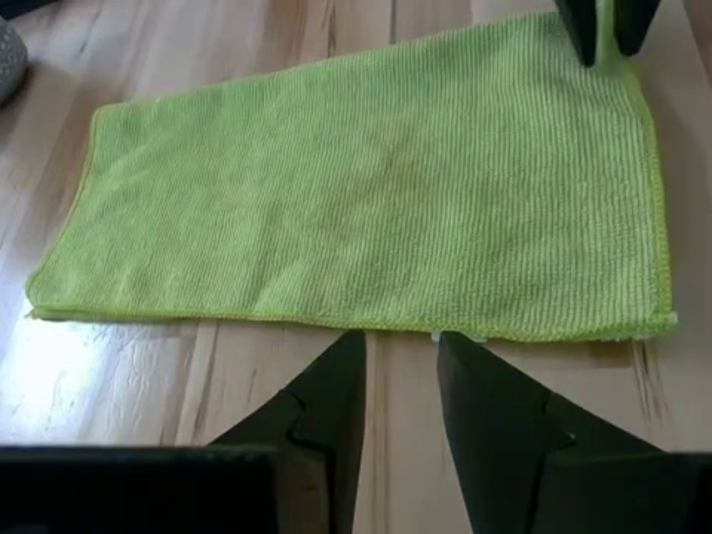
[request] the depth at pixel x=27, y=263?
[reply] 0.299m from the camera.
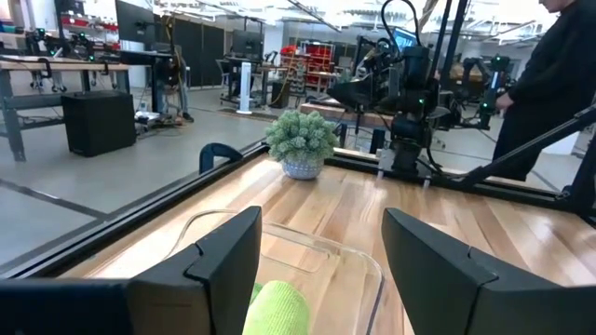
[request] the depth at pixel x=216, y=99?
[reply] 6.006m from the camera.
